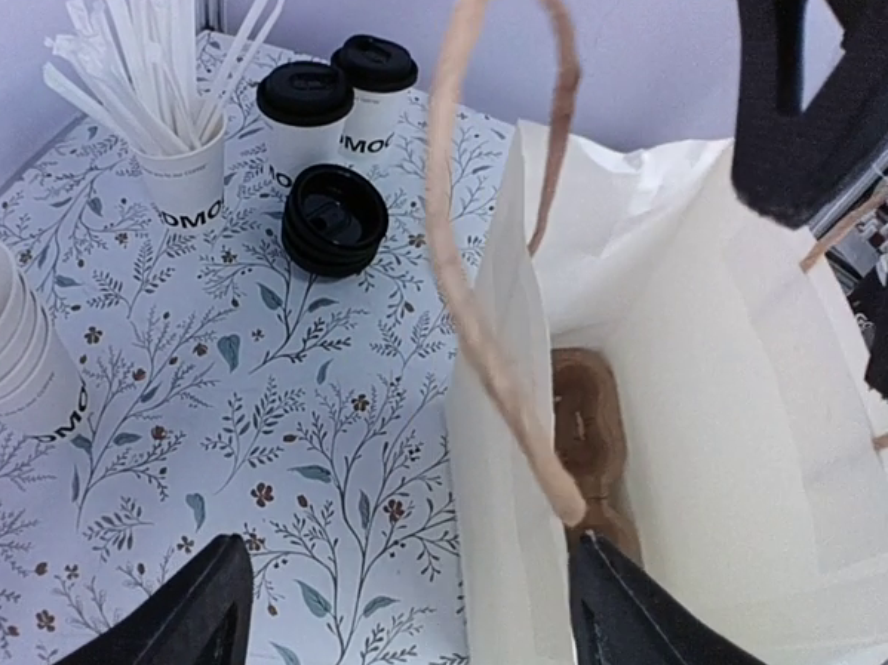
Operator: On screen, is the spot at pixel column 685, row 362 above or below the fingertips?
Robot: above
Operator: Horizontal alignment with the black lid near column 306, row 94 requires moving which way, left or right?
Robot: left
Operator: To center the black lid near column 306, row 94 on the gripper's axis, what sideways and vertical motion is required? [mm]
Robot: left: 90, up: 81
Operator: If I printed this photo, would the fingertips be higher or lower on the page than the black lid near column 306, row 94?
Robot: lower
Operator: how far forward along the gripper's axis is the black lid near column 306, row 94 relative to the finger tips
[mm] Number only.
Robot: 379
